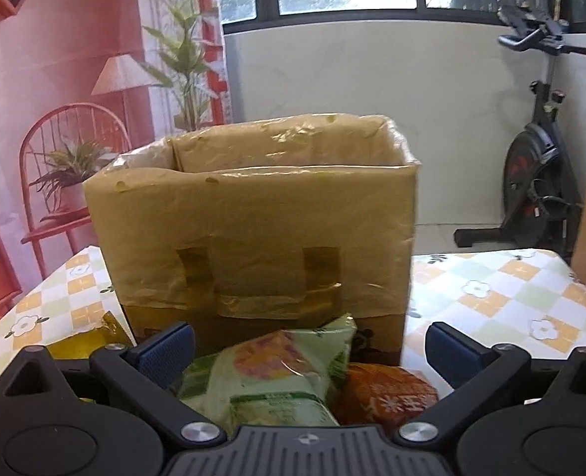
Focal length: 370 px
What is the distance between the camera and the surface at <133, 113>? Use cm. 114.4
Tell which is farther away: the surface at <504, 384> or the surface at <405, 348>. surface at <405, 348>
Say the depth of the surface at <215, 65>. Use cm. 137.2
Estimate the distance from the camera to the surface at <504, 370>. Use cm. 7.1
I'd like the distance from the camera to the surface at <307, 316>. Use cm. 31.3
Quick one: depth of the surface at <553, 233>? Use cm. 99.9
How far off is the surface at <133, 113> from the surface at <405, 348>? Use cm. 115.4
